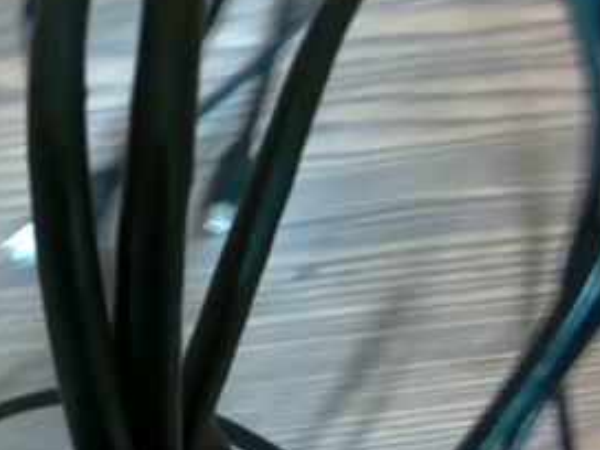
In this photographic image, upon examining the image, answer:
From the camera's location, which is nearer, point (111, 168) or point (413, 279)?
point (111, 168)

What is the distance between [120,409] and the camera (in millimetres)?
69

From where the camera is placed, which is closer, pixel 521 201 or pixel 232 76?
pixel 232 76

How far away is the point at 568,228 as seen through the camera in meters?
0.283

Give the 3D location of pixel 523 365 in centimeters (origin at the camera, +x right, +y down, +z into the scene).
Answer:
(7.9, 5.0, 28.1)

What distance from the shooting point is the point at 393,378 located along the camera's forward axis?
27.1 centimetres

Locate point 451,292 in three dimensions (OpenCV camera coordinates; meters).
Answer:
(0.053, 0.024, 0.275)

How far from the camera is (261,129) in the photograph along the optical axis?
25.8cm

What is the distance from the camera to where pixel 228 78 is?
257mm

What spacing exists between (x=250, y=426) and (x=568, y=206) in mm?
141

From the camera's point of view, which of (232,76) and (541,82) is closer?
(232,76)

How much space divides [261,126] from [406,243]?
68 millimetres

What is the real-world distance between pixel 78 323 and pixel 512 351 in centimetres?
23.6

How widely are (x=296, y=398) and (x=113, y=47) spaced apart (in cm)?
14.2

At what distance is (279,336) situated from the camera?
0.862 ft

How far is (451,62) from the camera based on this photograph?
0.899 feet

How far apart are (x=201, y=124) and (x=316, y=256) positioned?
6.3 centimetres

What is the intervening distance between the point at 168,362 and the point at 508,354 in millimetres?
226

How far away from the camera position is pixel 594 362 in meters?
0.286

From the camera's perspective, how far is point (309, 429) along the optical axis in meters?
0.266

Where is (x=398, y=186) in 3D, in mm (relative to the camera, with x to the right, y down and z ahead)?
(34, -14, 271)
